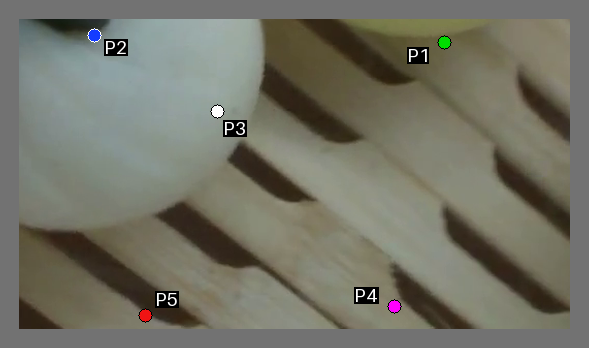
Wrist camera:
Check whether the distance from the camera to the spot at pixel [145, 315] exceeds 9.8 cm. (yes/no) Yes.
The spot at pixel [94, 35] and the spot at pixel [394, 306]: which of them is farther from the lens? The spot at pixel [394, 306].
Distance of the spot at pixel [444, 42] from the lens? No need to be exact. 17 cm.
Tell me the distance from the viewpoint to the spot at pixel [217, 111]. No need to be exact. 12 cm.
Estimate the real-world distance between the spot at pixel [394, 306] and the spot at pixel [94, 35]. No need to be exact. 8 cm.
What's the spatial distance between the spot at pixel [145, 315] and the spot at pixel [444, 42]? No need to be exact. 7 cm.
